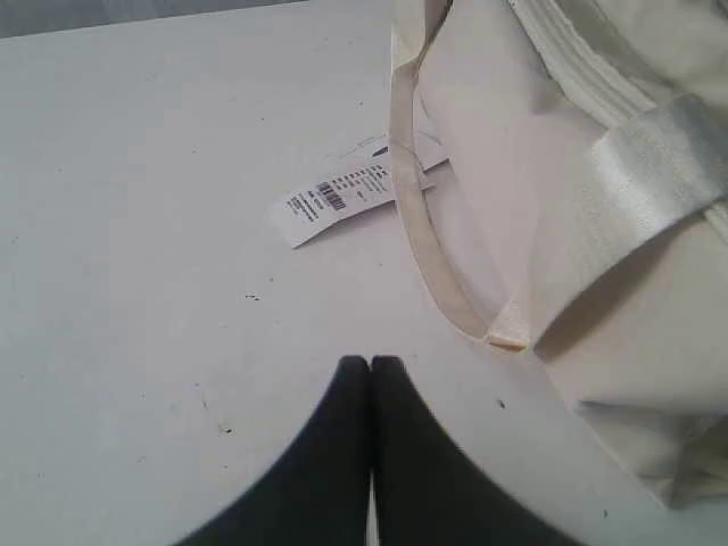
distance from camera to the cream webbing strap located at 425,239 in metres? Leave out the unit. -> 0.328
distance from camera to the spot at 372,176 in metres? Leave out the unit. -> 0.376
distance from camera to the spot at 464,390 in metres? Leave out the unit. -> 0.252
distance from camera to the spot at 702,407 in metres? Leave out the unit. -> 0.157
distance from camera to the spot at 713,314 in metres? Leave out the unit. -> 0.146
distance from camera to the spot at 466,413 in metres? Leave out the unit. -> 0.244
